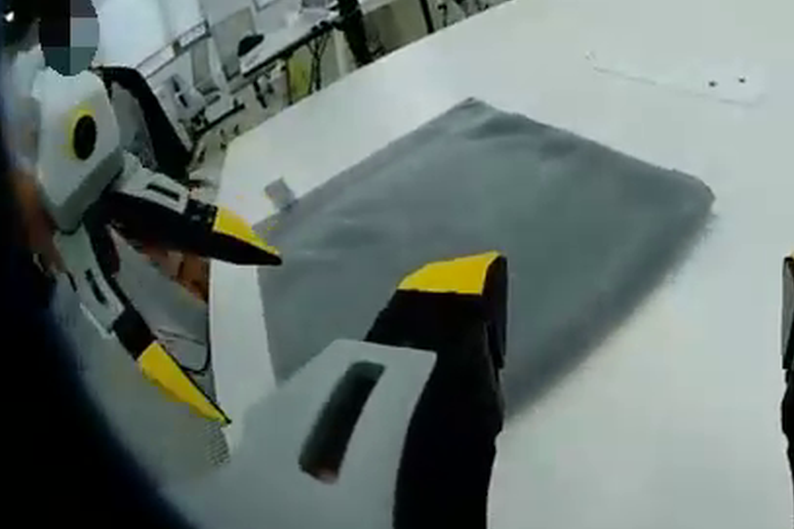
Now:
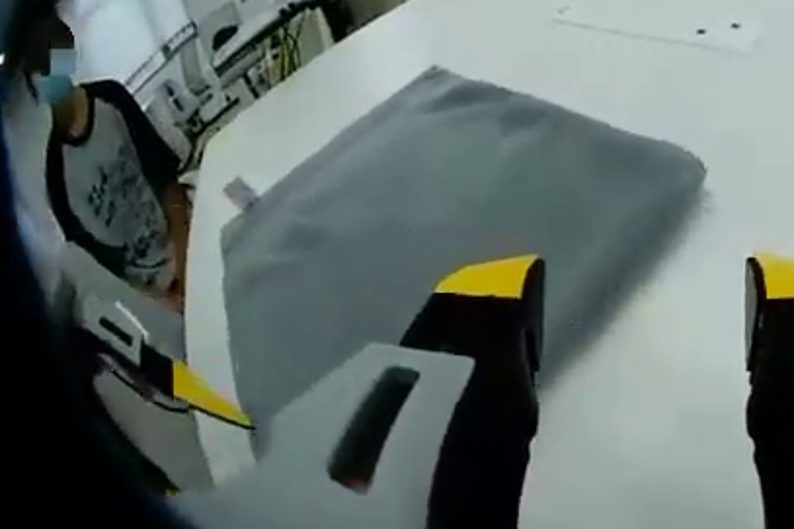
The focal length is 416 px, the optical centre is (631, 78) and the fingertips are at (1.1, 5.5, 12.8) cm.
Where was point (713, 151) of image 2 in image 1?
[720, 183]
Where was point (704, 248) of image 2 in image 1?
[712, 263]
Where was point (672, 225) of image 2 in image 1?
[683, 243]
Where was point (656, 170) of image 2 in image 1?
[673, 196]
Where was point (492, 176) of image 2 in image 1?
[532, 196]
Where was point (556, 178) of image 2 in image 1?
[589, 200]
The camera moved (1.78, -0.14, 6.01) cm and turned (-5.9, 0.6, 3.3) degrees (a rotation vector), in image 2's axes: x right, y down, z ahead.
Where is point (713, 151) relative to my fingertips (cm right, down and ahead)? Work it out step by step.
In image 1: (720, 183)
Lens distortion: too large to triangulate
Depth ~ 25.4 cm
Right of the camera ~ 5.1 cm
Down from the camera ~ 4.6 cm
From the fingertips = (right, down, depth) - fingertips = (5.1, 4.6, 25.4) - (1.1, 5.5, 12.8) = (4.0, -0.9, 12.6) cm
Between the fingers? no
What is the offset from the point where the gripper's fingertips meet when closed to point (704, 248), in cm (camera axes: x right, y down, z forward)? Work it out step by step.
In image 1: (712, 263)
Lens distortion: too large to triangulate
Depth ~ 19.6 cm
Right of the camera ~ 3.7 cm
Down from the camera ~ 8.7 cm
From the fingertips = (right, down, depth) - fingertips = (3.7, 8.7, 19.6) - (1.1, 5.5, 12.8) = (2.6, 3.2, 6.8) cm
Between the fingers? no
